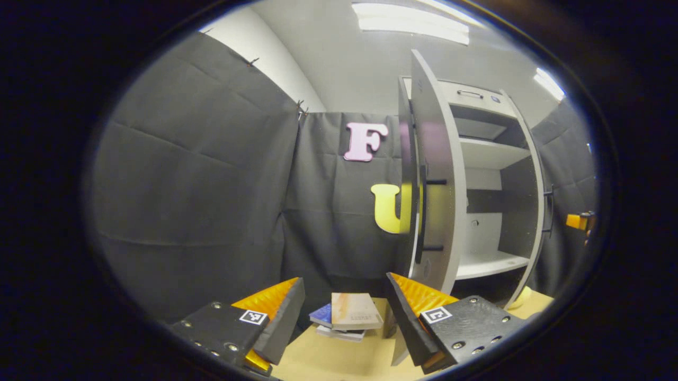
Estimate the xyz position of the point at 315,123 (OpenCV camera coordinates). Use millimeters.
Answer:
(-176, -571, 1124)

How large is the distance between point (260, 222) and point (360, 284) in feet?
2.173

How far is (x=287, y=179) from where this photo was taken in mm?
1009

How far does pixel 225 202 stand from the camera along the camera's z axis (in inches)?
23.69

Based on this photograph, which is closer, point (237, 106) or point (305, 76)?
point (237, 106)

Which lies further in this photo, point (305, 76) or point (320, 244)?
point (305, 76)

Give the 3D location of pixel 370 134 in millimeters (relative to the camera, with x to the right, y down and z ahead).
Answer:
(217, -472, 1116)

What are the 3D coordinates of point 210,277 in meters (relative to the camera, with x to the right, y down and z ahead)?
(-0.520, 0.387, 0.449)

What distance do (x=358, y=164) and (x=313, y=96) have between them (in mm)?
1959

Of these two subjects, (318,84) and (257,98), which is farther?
(318,84)

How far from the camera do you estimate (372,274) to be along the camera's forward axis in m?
0.817

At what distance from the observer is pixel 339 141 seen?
3.601 ft

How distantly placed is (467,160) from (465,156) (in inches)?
2.19

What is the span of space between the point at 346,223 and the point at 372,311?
54.8cm

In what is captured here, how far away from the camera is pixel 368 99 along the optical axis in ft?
7.781

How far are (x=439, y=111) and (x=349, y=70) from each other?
7.773 ft

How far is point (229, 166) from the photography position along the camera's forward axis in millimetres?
626

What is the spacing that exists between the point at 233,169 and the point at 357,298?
86.9 centimetres

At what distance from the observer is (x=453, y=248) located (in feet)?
0.486

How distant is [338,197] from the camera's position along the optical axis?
38.39 inches

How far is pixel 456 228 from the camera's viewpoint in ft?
0.498

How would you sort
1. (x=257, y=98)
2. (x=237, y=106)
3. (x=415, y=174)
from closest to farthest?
(x=415, y=174)
(x=237, y=106)
(x=257, y=98)

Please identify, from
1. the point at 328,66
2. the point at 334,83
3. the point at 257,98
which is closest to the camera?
the point at 257,98
